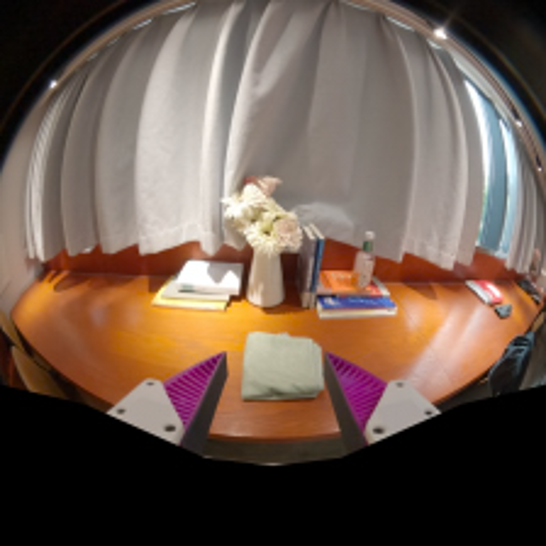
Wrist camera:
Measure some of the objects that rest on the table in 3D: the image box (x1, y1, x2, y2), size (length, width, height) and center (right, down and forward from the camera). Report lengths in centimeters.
1. folded green cloth: [241, 332, 324, 400]; [19.1, 17.4, 3.3]; [2.6, 21.6, 47.5] cm

